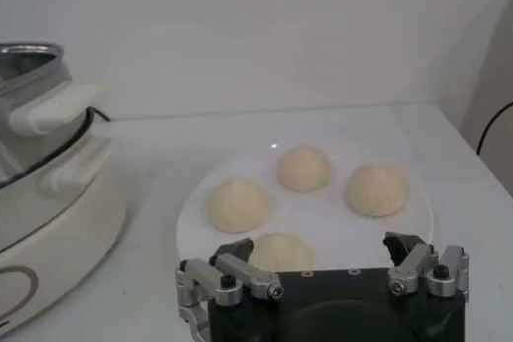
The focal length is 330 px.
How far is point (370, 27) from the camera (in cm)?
60.7
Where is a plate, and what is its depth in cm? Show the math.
Position in the image: (313, 214)
Opposite edges: (185, 203), (429, 203)
Size in the image = 429 - 185 = 244 px
True size ≈ 31.9 cm
Depth = focal length · true size / size in the image = 330 · 31.9 / 244 = 43.1 cm
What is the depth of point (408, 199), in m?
0.417
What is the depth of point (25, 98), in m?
0.279
